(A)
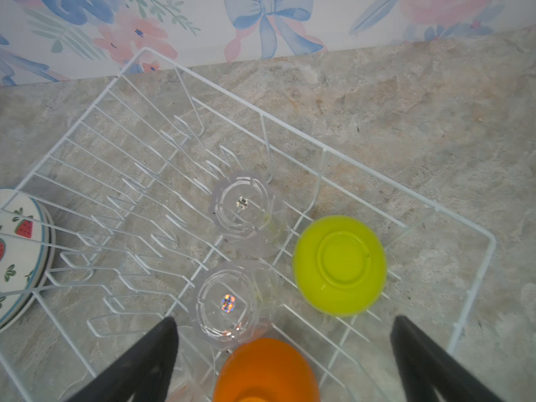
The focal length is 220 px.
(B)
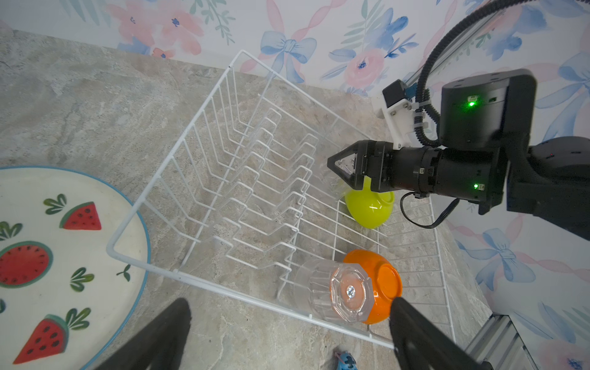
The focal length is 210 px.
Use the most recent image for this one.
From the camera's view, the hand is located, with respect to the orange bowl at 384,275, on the left.
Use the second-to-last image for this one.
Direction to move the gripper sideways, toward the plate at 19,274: left.
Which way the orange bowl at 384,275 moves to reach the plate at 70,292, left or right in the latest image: left.
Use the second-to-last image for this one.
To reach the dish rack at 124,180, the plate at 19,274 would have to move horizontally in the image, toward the right.
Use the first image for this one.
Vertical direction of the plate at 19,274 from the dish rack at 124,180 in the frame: down
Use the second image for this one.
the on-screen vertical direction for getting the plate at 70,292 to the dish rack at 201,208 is up
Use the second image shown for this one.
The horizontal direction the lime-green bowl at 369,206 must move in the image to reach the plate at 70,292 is left.
